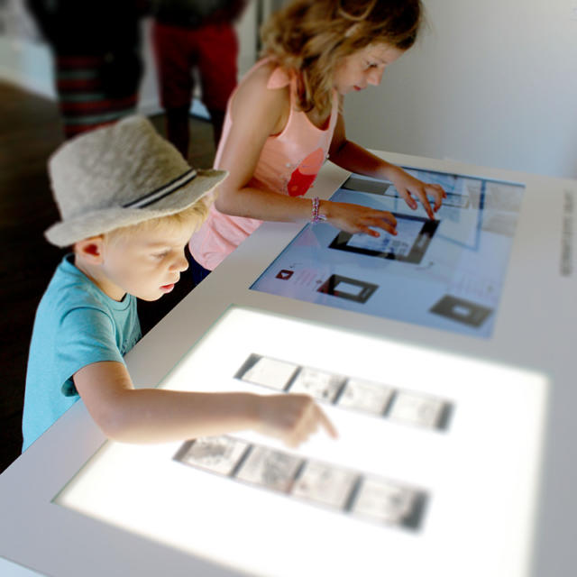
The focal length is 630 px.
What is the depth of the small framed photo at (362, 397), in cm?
74.2
